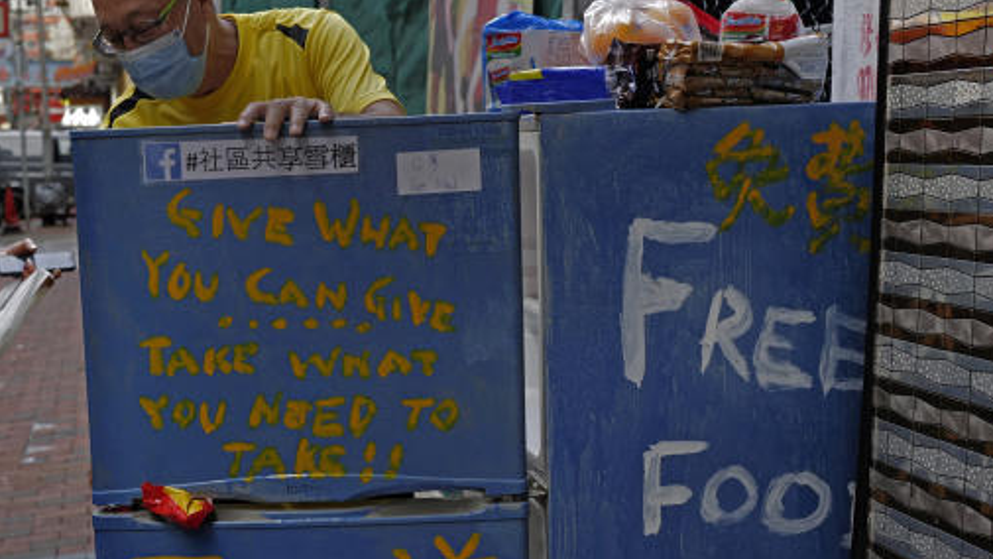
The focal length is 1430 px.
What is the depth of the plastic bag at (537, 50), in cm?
266.4
